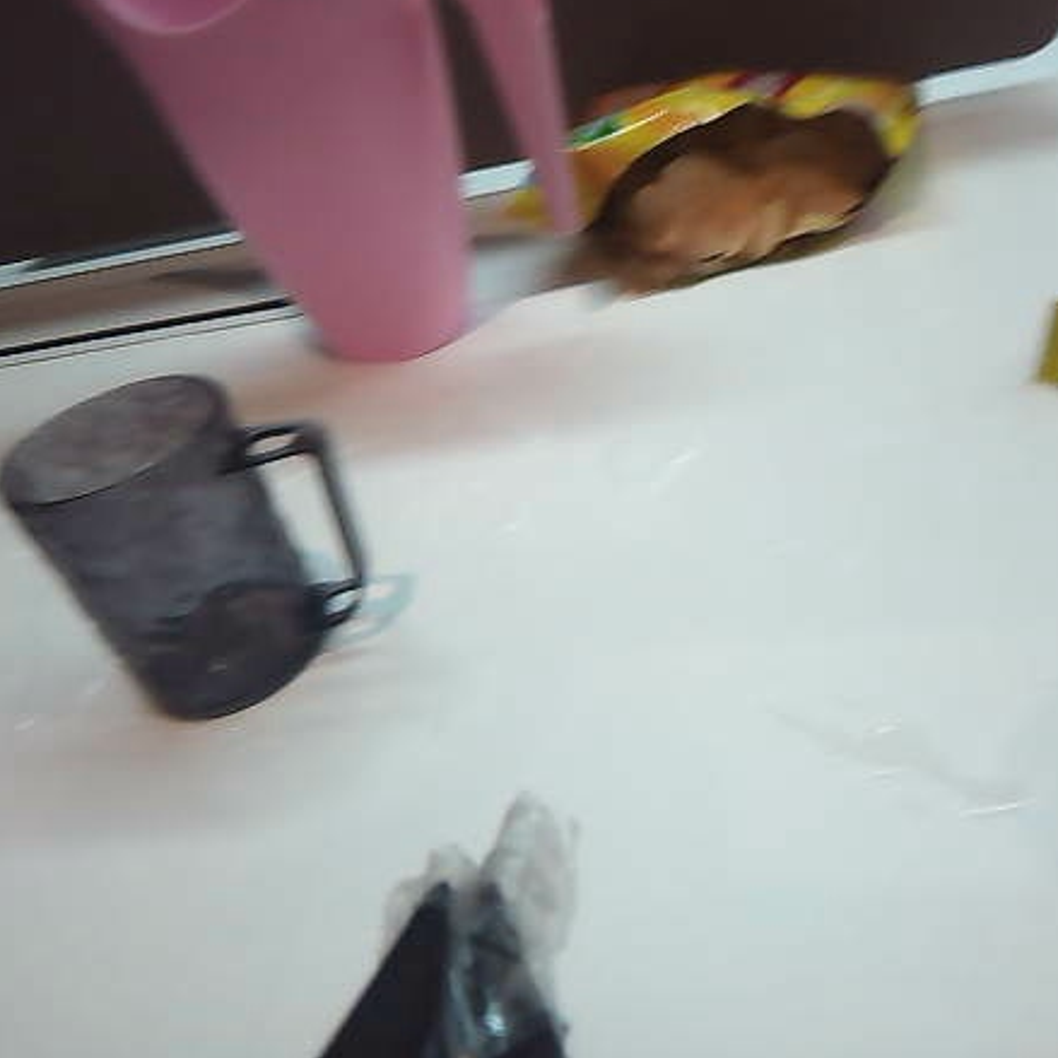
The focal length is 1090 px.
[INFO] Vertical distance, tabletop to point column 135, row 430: 96 mm
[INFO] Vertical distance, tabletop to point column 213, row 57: 170 mm
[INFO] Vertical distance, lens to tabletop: 242 mm
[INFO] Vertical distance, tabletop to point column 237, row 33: 177 mm
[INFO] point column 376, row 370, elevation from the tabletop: 0 mm
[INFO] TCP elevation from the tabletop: 163 mm
